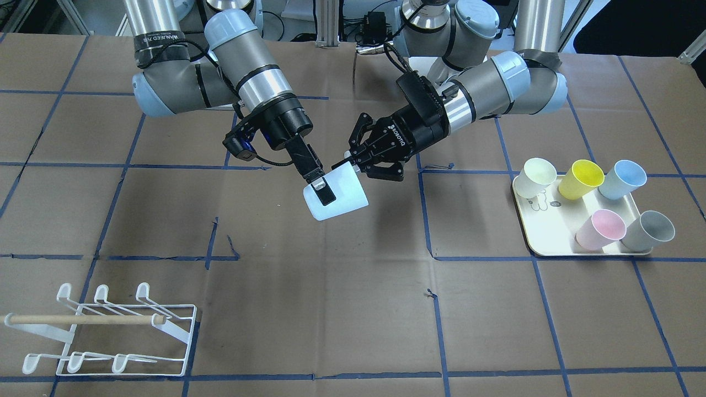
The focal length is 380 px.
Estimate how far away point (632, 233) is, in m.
0.866
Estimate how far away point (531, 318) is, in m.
0.809
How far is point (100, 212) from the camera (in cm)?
88.5
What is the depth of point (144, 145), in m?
0.983
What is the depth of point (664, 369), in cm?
77.0
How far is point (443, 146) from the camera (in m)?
1.027
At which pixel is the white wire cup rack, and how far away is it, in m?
(85, 364), 0.716 m
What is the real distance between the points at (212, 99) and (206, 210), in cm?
32.4
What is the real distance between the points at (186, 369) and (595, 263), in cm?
89.7
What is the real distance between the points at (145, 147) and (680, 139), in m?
1.458
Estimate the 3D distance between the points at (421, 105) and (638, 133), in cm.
91.1
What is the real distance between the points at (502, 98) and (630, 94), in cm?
84.5
